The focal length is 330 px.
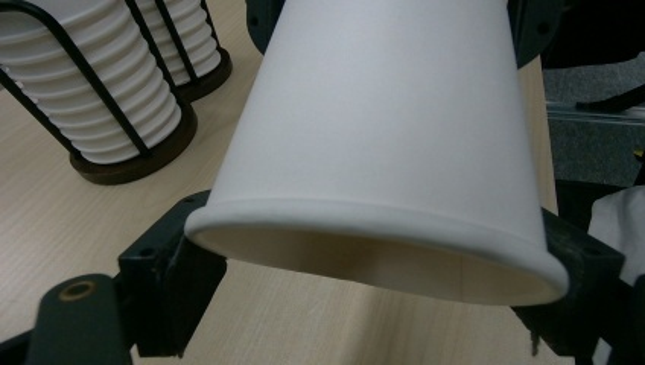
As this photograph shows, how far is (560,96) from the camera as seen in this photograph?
1138mm

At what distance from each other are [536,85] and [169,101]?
29.7 cm

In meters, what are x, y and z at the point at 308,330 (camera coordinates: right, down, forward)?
(-0.007, 0.074, 0.164)

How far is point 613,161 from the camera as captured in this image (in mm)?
957

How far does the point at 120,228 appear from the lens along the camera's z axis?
0.746 feet

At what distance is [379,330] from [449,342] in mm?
32

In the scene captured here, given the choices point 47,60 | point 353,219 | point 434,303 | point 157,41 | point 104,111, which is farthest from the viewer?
point 157,41

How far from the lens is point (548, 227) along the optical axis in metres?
0.075

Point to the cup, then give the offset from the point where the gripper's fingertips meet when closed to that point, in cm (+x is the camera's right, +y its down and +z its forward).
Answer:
[381, 114], offset (0.0, -1.9, -6.0)

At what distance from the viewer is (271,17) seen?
89 millimetres

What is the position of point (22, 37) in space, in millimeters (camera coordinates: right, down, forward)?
(-170, -83, 186)

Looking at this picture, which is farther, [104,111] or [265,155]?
[104,111]

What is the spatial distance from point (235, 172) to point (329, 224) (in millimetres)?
23

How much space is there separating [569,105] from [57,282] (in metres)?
1.259

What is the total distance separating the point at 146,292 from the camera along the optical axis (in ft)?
0.214

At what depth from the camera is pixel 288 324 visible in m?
0.168

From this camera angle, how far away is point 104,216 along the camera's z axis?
23.7 centimetres

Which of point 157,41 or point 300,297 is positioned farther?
point 157,41
